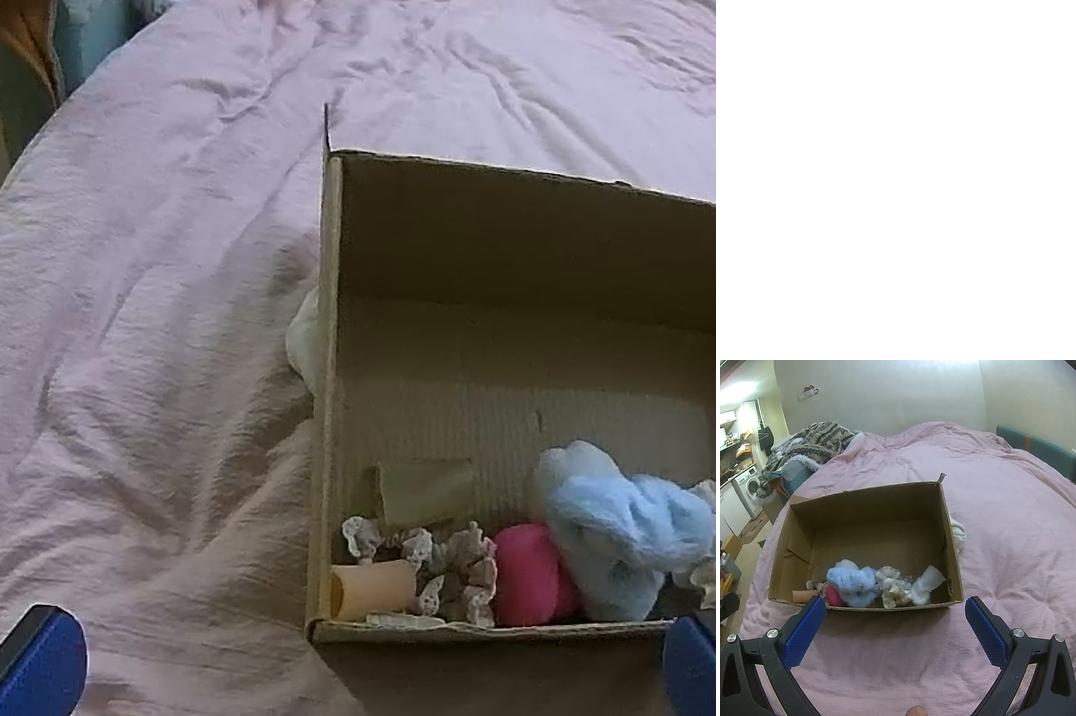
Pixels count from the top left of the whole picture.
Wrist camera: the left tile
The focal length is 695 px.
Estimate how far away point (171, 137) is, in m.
0.495
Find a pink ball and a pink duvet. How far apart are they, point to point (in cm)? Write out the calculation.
Pink ball: at (532, 576), depth ≈ 27.1 cm
Pink duvet: at (181, 453), depth ≈ 34.1 cm
Gap in the image plane ≈ 16.8 cm
Depth gap = 34.1 - 27.1 = 7.0 cm
Total distance = √(gap in the image plane² + depth gap²) = √(16.8² + 7.0²) = 18.2 cm
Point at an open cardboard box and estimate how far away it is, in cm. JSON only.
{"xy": [608, 363], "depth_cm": 36.1}
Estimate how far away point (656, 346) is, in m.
0.370
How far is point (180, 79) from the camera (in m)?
0.529
